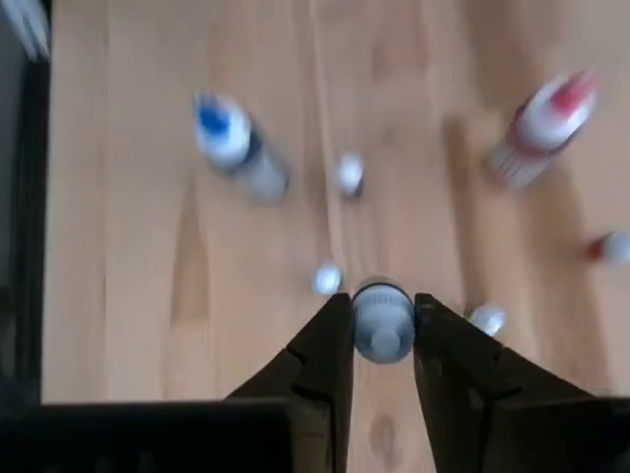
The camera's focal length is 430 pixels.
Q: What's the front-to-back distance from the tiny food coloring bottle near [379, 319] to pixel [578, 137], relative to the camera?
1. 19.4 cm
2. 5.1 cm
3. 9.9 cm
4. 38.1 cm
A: 1
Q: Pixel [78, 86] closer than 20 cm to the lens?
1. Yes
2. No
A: 2
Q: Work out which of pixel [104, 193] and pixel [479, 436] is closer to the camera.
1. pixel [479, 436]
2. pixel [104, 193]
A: 1
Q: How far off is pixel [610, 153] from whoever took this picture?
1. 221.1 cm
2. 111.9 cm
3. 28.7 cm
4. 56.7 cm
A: 3
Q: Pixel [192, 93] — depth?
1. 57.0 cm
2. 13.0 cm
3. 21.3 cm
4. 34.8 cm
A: 4
